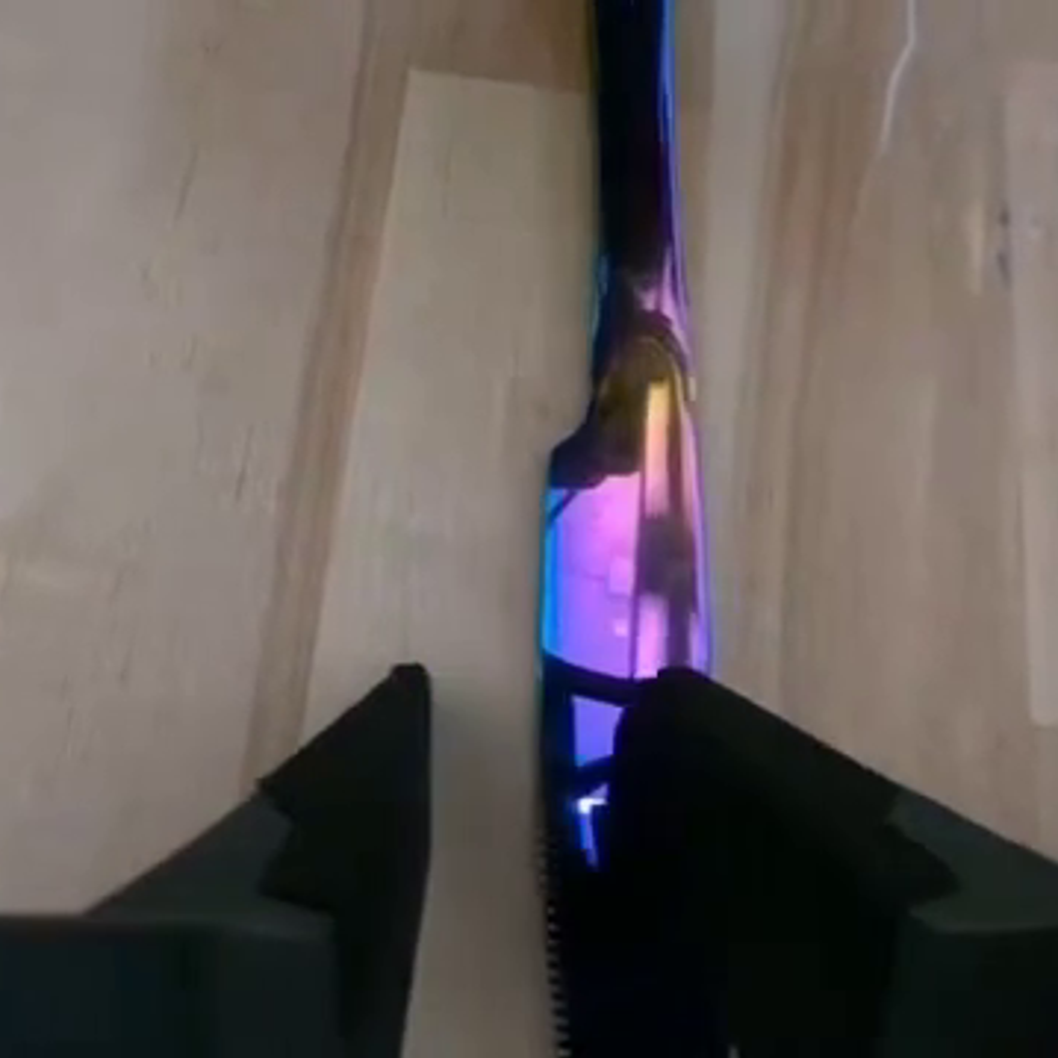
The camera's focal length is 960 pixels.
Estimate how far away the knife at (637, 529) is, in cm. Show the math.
Actual span: about 1.9 cm
Edge pixels: (546, 529), (702, 529)
Apparent span = 702 - 546 = 156 px
Depth = focal length * actual span / apparent span = 960 * 1.9 / 156 = 11.7 cm
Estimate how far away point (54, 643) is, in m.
0.11
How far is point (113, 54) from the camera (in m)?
0.13
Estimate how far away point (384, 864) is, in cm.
7.2
